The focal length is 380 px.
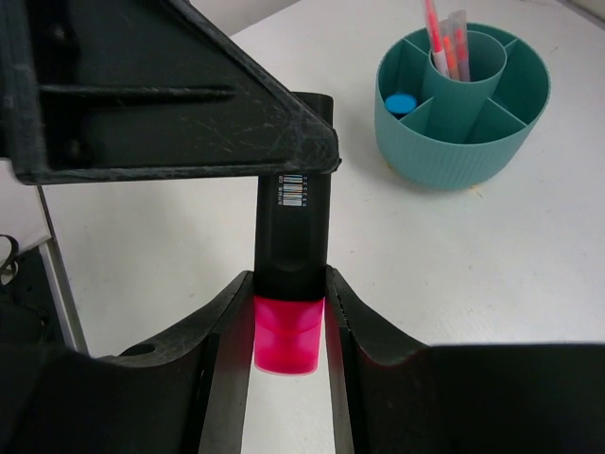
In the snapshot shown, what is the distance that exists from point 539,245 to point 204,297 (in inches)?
13.06

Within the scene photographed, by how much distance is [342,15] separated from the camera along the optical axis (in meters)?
0.53

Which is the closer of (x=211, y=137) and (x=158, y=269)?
(x=211, y=137)

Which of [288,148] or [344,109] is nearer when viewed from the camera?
[288,148]

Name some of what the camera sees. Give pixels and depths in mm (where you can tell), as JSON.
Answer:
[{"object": "pink highlighter", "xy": [291, 284], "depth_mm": 124}, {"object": "teal tub", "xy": [463, 142]}]

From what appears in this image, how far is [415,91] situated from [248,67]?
324 millimetres

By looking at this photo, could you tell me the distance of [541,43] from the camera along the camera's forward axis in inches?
18.04

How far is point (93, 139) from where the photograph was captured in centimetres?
10.8

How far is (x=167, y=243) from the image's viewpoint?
0.41m

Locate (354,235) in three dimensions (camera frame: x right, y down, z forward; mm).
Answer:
(52, 5, 385)

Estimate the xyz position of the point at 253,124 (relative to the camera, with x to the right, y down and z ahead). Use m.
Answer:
(-0.015, -0.031, 0.110)

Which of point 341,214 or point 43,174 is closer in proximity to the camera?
point 43,174

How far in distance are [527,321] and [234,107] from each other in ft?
1.09

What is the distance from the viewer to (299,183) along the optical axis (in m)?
0.13

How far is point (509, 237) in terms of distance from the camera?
1.187 ft

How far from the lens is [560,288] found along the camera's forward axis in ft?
1.10

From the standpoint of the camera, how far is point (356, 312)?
3.82 inches

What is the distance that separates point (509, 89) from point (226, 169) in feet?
1.16
